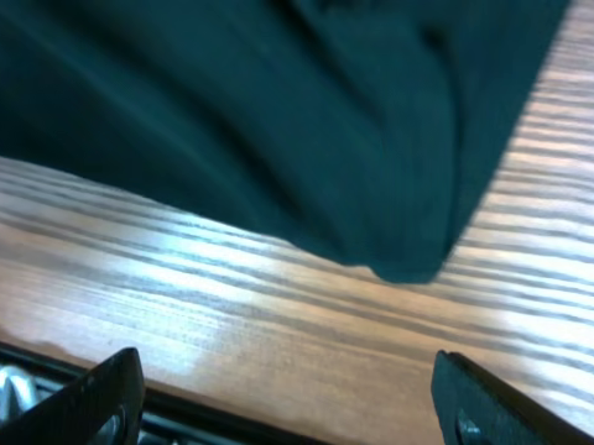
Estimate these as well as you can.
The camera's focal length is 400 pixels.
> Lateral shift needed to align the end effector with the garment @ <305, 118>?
It's 0.003 m right.
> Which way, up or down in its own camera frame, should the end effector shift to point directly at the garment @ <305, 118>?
Head up to aim at the garment @ <305, 118>.
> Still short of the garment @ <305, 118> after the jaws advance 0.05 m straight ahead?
Yes
